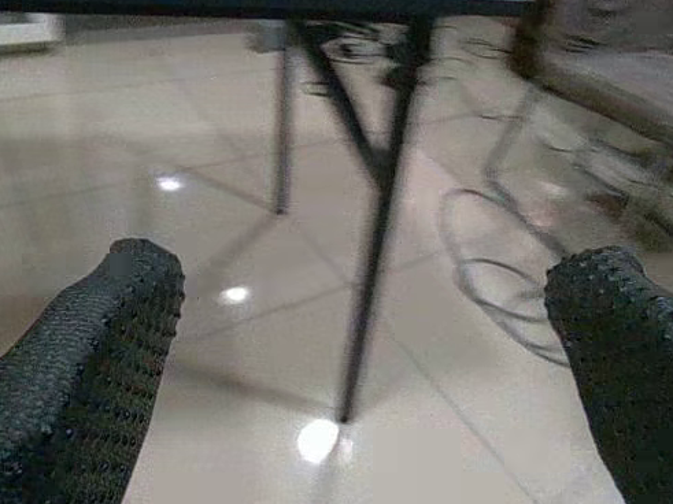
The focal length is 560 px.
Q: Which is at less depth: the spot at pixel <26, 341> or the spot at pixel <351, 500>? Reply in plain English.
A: Comparing the spot at pixel <26, 341> with the spot at pixel <351, 500>, the nearer to the camera is the spot at pixel <26, 341>.
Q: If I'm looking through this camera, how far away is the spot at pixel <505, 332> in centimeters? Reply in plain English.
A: The camera's distance to the spot at pixel <505, 332> comes out to 113.2 cm.
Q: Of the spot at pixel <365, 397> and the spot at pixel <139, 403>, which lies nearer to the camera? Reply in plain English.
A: Measured from the camera, the closer of the spot at pixel <365, 397> and the spot at pixel <139, 403> is the spot at pixel <139, 403>.
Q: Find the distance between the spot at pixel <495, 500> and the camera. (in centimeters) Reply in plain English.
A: Along the camera's viewing axis, the spot at pixel <495, 500> is 88.2 cm out.
